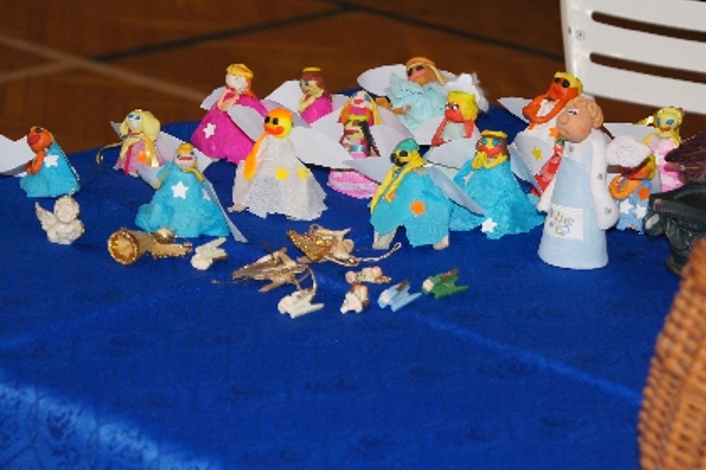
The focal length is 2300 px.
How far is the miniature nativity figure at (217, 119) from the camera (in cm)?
207.8
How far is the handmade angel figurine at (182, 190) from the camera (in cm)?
186.4
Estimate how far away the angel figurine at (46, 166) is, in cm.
178.2
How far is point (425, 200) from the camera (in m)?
1.888
